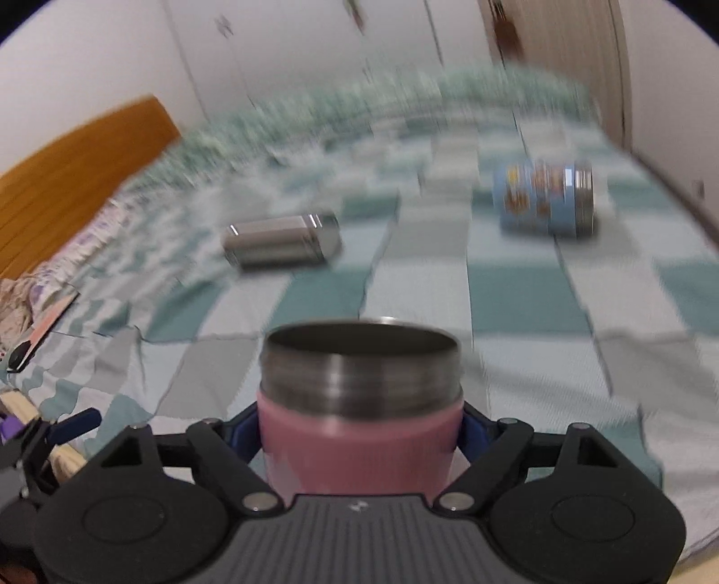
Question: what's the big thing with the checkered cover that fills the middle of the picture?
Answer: a bed

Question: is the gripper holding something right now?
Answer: yes, it has a cup between its jaws.

Question: Who's closer to the camera, the pink cup at (359,444) or the spot at (144,90)?
Answer: the pink cup at (359,444)

Question: For this image, determine the depth of the spot at (209,56).
Answer: approximately 1642mm

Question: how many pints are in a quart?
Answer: two pints

Question: Determine whether the spot at (359,402) is positioned at a distance of less than 210mm from the camera. Write 1 for yes and 0 for no.
Answer: 1

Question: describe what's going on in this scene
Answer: a black gripper is holding a pink and metal cup over a bed with a green, grey and white checkered cover. two more shiny metal containers are lying on their sides on the bed, one plain silver and one with a blue patterned band. there's a wooden headboard on the left and pale doors along the back.

